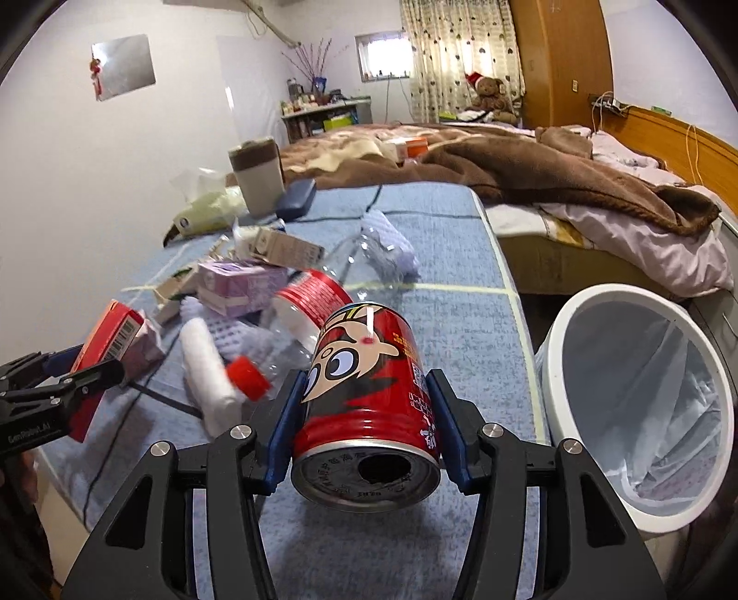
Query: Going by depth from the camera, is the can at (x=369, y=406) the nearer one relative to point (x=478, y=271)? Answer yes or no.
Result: Yes
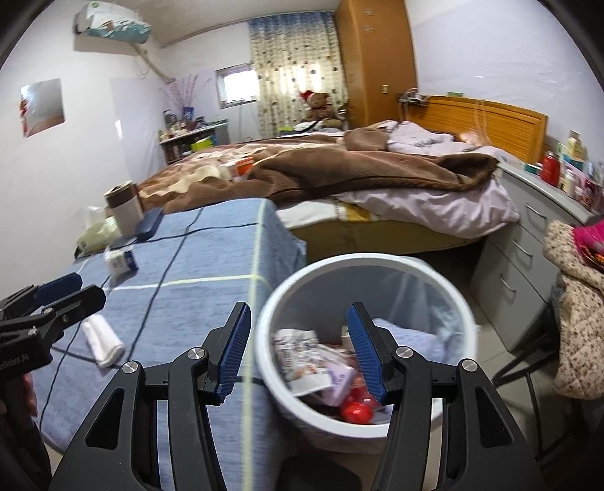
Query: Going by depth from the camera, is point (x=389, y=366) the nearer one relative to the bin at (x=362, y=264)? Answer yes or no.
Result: Yes
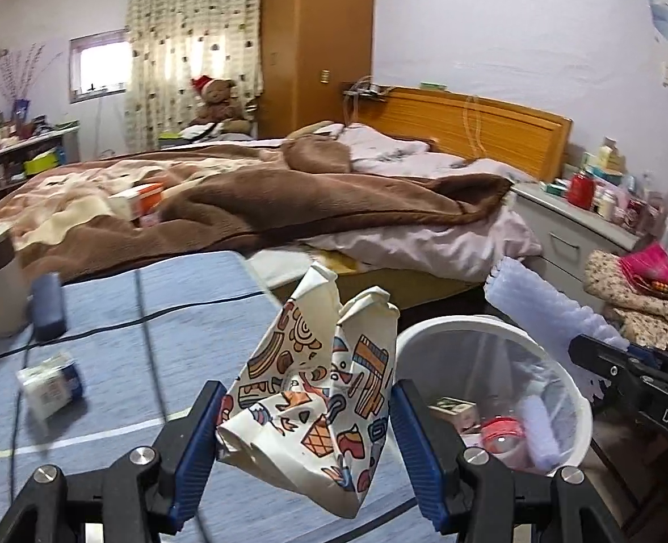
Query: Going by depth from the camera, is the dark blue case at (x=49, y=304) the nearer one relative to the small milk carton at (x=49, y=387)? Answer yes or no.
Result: No
